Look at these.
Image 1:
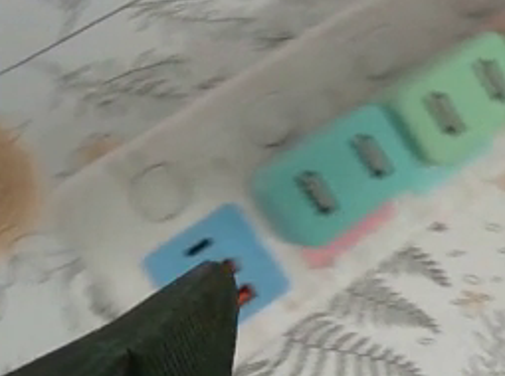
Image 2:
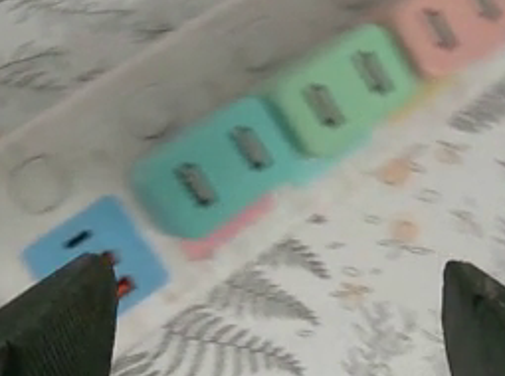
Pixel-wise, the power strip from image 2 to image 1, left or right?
right
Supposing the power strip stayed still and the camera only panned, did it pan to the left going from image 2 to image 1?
yes
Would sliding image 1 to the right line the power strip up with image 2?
no
